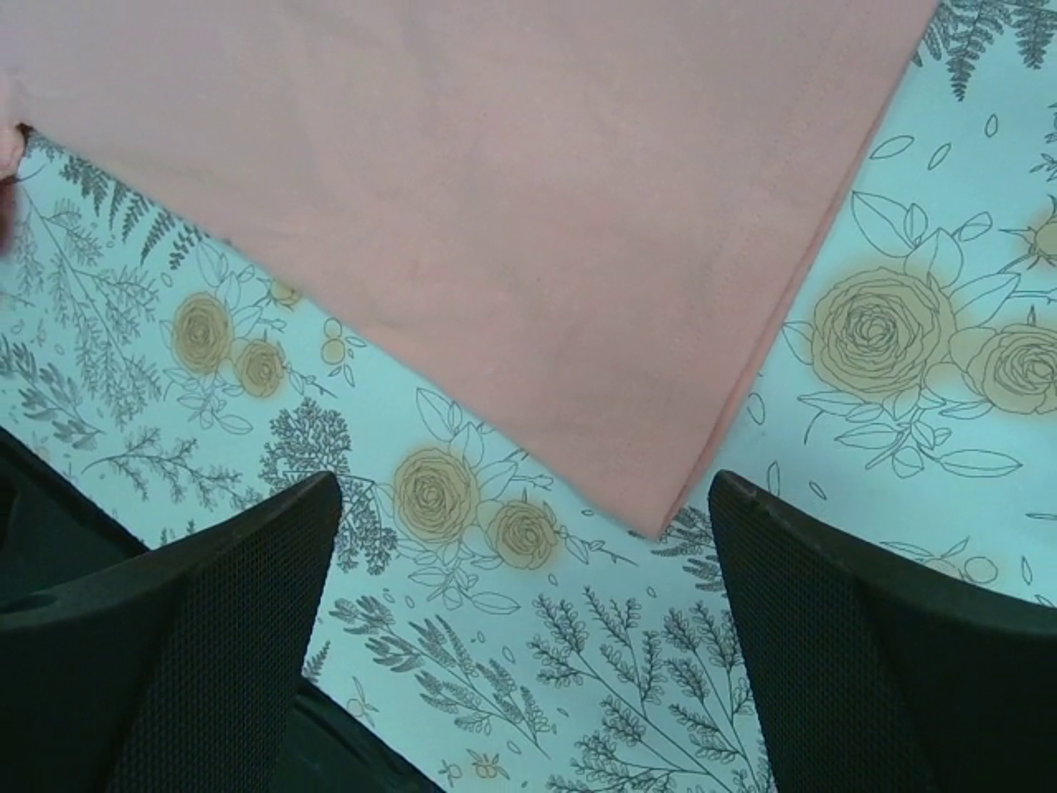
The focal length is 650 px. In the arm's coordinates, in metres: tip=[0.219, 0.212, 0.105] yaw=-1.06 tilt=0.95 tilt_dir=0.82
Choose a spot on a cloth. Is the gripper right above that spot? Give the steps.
Cloth: pixel (564, 202)
Where the gripper would land: (625, 460)
Offset right in the picture ~ -0.022 m
Offset up in the picture ~ 0.095 m
Picture right, in the arm's axes = (cos(yaw), sin(yaw)) = (cos(-1.06), sin(-1.06)) = (0.489, -0.872)
Picture up, in the arm's axes = (-sin(yaw), cos(yaw)) = (0.872, 0.489)
Move = offset right * picture right + offset up * picture up = -0.022 * (0.489, -0.872) + 0.095 * (0.872, 0.489) = (0.072, 0.066) m
New position = tip + move = (0.219, 0.212) + (0.072, 0.066) = (0.291, 0.278) m
Length of the move = sqrt(0.072**2 + 0.066**2) = 0.098 m
Lined up (within 0.02 m)? 0.098 >= 0.02, so no
